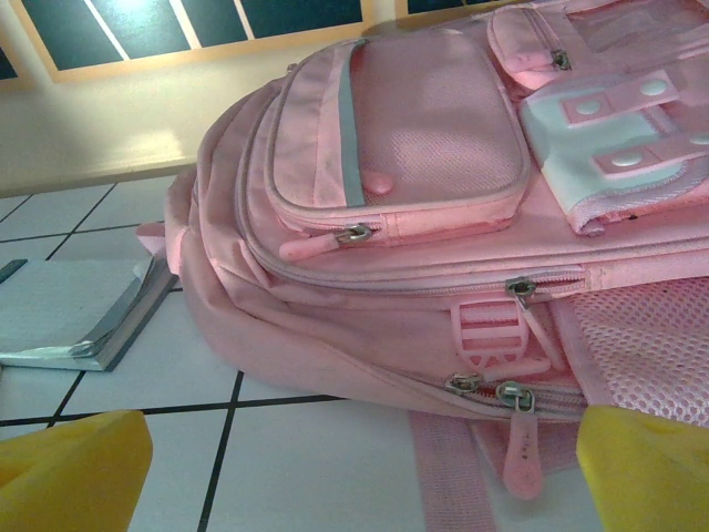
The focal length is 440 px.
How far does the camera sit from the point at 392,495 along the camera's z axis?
17.7 cm

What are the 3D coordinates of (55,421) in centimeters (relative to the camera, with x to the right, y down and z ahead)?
(-15.9, 8.0, 23.0)

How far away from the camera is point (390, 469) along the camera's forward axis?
186mm

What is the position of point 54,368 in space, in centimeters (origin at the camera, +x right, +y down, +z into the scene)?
(-18.1, 5.9, 26.2)

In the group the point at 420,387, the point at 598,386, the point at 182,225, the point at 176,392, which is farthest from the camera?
the point at 182,225

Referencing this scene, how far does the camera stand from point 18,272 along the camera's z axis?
13.00 inches

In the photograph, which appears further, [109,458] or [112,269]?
[112,269]

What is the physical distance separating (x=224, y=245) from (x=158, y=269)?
9.7 centimetres

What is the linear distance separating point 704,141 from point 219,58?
40.0 cm

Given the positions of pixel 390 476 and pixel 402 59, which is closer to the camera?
pixel 390 476

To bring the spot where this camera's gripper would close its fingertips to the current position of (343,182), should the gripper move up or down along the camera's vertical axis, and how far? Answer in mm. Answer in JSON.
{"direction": "up", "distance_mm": 80}

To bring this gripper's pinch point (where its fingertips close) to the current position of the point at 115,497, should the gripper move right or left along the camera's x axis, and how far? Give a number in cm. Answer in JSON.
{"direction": "left", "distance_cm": 4.7}

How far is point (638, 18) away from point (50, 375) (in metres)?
0.459

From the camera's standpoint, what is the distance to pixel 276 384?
8.75 inches

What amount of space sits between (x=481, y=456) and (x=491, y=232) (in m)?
0.104

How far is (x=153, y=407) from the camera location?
9.04 inches

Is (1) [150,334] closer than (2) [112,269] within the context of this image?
Yes

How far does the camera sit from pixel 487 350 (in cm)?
19.2

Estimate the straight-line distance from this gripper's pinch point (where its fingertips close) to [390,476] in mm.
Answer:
105

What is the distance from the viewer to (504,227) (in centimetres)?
21.8

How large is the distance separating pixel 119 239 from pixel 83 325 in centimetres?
12.9

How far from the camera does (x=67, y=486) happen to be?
69 millimetres

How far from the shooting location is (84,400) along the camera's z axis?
0.239 m

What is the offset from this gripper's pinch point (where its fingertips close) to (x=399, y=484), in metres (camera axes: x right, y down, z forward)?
(0.017, 0.054, 0.087)

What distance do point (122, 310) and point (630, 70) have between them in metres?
0.350

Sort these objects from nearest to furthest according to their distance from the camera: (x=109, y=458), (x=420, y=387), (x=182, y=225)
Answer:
(x=109, y=458) < (x=420, y=387) < (x=182, y=225)

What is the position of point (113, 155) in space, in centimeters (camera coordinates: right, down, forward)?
(-27.0, -12.9, 48.7)
